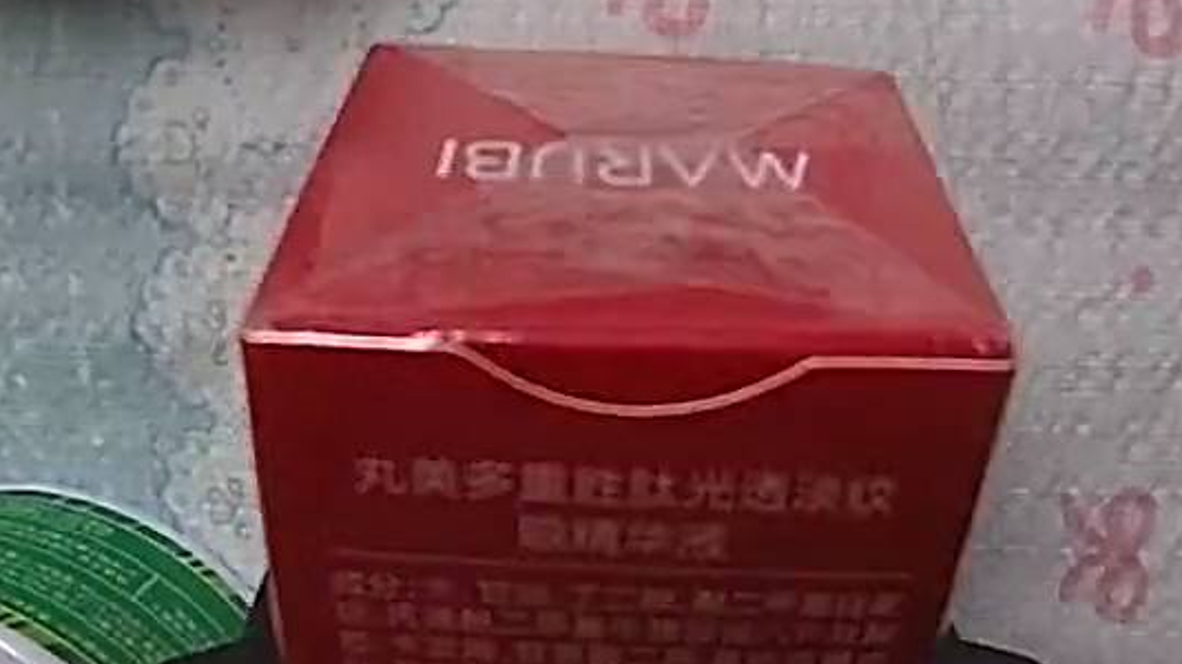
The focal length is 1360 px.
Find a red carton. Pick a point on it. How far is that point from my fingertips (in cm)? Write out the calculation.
Where the fingertips would meet: pixel (593, 579), depth ~ 12.9 cm
Red carton: pixel (625, 364), depth ~ 6.8 cm
Forward = object depth - fingertip depth = 6.8 - 12.9 = -6.1 cm
Right of the fingertips ~ 0.1 cm
Down from the fingertips ~ -2.9 cm
Straight-line distance = sqrt(forward**2 + right**2 + down**2) = sqrt((-6.1)**2 + 0.1**2 + (-2.9)**2) = 6.8 cm
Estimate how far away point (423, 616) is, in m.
0.076
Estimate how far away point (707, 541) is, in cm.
7.3
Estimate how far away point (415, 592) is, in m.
0.075
